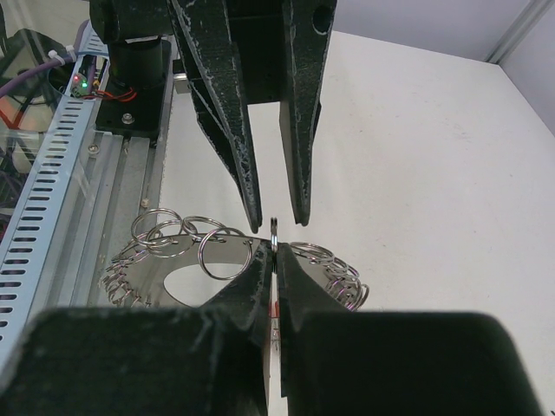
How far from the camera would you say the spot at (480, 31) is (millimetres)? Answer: ~758 mm
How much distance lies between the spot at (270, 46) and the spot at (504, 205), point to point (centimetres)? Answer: ~47.1 cm
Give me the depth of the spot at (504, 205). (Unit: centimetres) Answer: ~48.5 cm
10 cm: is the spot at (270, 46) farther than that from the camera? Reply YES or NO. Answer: YES
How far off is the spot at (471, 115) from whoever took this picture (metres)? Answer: ~0.609 m
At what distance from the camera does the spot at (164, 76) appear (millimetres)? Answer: ~449 mm
